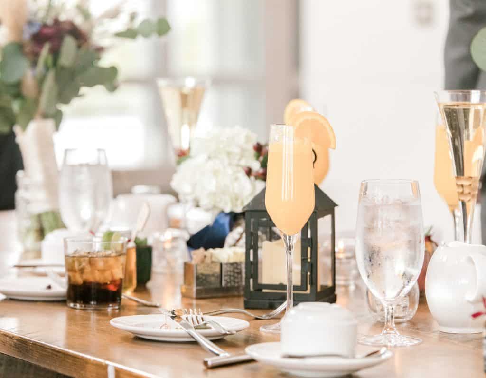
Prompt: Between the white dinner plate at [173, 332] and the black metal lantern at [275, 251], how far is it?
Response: 0.29 m

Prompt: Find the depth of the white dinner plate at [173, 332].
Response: 1.25 m

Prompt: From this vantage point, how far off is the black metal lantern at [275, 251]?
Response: 1.51 m

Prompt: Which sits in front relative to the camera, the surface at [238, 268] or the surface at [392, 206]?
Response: the surface at [392, 206]

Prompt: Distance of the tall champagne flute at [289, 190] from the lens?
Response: 1.36 m

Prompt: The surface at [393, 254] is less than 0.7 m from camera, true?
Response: no

